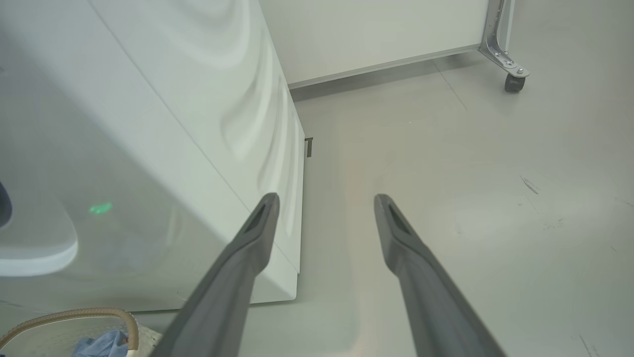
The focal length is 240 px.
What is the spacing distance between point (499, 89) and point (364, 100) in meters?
0.357

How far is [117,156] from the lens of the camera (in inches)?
5.57

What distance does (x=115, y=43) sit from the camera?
0.138 m

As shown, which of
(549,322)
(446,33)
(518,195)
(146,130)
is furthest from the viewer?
(446,33)

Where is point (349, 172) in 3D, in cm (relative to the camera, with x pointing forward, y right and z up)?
(56.7, 8.3, 0.7)

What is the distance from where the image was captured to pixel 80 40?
11.8 cm

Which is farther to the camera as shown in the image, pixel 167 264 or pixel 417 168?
pixel 417 168

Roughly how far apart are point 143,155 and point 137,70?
0.055m

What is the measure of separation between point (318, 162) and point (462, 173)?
317 millimetres

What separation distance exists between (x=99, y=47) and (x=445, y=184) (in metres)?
0.527

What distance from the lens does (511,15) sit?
0.655 m

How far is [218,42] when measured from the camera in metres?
0.261

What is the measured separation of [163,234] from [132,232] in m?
0.024

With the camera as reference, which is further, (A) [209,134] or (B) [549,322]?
(B) [549,322]

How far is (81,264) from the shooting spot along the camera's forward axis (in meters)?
0.251

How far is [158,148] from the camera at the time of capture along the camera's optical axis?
0.161 metres

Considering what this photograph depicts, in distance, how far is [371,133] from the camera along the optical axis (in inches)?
25.27

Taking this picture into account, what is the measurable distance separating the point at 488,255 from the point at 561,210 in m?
0.158

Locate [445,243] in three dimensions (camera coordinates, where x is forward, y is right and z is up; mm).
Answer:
(406, 220, -114)

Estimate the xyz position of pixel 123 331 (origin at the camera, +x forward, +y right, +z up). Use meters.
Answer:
(0.342, -0.277, -0.227)

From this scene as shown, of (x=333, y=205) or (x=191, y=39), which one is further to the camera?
(x=333, y=205)

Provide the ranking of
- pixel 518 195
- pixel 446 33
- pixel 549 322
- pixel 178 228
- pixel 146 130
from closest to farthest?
1. pixel 146 130
2. pixel 178 228
3. pixel 549 322
4. pixel 518 195
5. pixel 446 33

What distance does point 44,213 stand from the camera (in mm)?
214
